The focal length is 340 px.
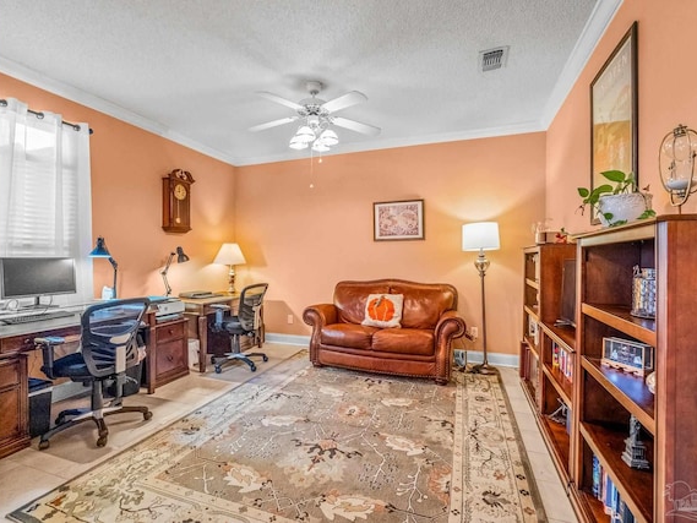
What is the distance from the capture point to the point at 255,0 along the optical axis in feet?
6.46

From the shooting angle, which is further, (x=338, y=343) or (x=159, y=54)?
(x=338, y=343)

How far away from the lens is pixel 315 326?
3.87 meters

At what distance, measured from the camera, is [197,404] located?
283cm

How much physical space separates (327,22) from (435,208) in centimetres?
252

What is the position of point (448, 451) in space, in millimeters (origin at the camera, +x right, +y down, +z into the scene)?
(631, 1199, 2185)

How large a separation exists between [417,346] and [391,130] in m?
2.46

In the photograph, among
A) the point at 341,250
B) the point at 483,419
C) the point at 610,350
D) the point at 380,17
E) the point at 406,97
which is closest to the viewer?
the point at 610,350

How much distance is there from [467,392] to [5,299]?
3.73 meters

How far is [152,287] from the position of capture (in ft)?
12.4

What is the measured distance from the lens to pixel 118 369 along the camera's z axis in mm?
2352

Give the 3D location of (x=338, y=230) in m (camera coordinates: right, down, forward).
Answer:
(-0.14, -0.41, 4.63)

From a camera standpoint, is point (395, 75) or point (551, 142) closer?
point (395, 75)

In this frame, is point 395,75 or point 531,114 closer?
point 395,75

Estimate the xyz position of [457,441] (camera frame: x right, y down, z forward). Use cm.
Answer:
(72, 120, 230)

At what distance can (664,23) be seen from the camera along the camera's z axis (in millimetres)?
1556

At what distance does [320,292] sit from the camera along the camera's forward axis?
4.71 meters

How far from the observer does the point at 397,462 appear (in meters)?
2.07

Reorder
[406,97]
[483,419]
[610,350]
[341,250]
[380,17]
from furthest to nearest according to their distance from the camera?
1. [341,250]
2. [406,97]
3. [483,419]
4. [380,17]
5. [610,350]

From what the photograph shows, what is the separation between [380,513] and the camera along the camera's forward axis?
1.65 metres

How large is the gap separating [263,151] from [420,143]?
2136 mm

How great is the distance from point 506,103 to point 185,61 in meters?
2.87

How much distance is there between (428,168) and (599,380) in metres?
3.27
